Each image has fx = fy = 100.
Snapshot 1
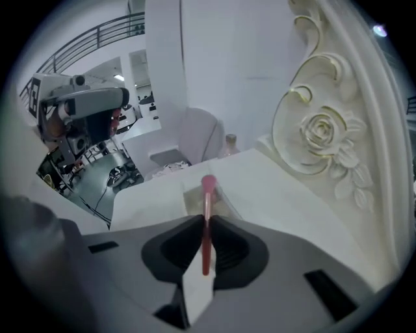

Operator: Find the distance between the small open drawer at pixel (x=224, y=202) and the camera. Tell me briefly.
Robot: Depth: 5.3 inches.
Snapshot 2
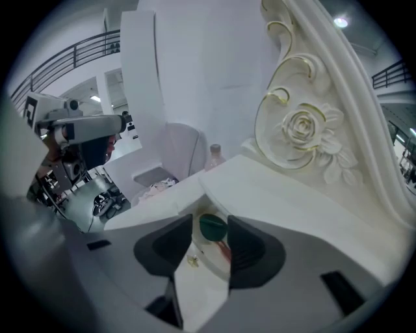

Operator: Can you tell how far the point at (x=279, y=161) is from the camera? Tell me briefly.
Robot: I'd say 6.2 inches.
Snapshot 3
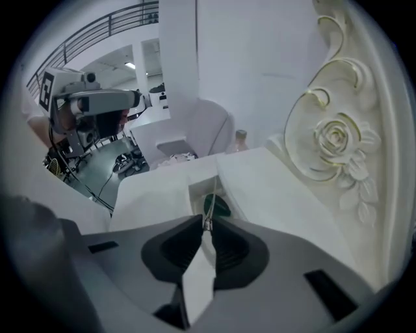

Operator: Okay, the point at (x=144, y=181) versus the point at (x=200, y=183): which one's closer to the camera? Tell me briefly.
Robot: Closer: the point at (x=200, y=183)
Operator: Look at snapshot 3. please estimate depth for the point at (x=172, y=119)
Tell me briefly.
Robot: Depth: 27.2 inches.
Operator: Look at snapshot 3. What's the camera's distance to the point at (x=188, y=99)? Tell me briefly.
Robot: That's 24.6 inches.
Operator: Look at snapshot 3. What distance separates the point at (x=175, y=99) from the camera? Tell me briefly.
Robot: Somewhere near 23.8 inches.
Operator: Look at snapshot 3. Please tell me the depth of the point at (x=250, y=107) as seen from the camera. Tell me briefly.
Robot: Depth: 10.0 inches.
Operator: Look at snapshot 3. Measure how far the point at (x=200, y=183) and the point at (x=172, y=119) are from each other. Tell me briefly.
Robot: 28.0 inches or so.
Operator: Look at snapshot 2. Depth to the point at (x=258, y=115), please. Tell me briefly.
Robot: 6.0 inches from the camera.
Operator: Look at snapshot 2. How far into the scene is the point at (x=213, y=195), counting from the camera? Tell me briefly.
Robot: I'd say 5.8 inches.
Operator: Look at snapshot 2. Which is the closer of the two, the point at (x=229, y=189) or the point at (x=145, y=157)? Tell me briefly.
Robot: The point at (x=229, y=189) is the nearer one.
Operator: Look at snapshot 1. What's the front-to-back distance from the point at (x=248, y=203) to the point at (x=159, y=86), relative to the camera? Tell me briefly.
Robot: By about 15.5 inches.
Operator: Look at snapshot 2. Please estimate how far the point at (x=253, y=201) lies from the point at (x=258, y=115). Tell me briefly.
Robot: Roughly 5.7 inches in a straight line.
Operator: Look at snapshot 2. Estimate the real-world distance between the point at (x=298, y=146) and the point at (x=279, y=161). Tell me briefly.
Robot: Approximately 2.0 inches.
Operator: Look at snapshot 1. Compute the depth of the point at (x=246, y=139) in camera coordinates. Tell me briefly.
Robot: The camera is 11.1 inches from the point at (x=246, y=139).
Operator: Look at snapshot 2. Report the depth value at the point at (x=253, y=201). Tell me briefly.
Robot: It's roughly 5.1 inches from the lens.
